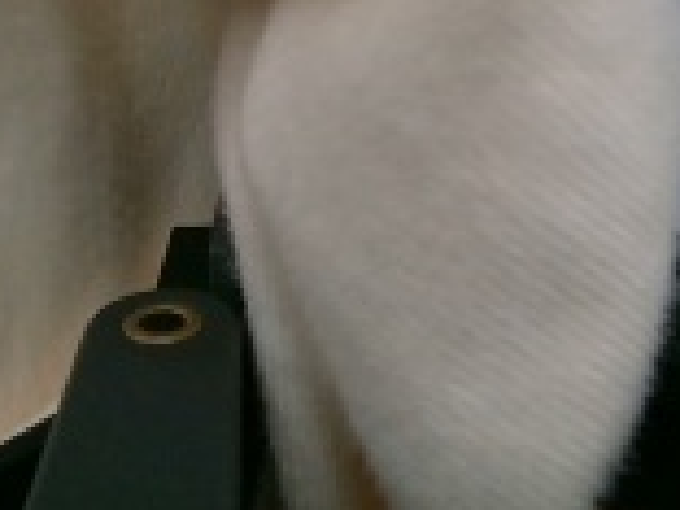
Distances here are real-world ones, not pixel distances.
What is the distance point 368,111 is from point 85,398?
1.24 inches

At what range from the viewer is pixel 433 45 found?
76 mm

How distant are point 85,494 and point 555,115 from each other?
1.68 inches

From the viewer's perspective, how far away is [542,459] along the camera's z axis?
0.070 metres

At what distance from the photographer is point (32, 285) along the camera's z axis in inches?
4.85

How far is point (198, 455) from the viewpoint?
6.5 centimetres

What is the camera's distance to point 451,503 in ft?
0.235

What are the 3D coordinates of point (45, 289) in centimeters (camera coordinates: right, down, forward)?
(-3.9, 0.5, 12.5)

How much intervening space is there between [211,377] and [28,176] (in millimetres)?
58

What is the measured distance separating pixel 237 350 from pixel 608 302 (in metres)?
0.028

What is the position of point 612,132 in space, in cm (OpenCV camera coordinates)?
(2.0, -0.9, 7.1)

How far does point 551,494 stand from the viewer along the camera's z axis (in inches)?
2.79

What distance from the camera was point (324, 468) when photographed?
0.076 m

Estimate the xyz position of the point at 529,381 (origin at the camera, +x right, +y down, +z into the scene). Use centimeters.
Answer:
(1.4, 0.9, 7.0)

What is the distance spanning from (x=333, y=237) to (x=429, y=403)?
1.5 cm

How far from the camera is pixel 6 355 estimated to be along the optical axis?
0.410 ft

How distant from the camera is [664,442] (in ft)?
0.266
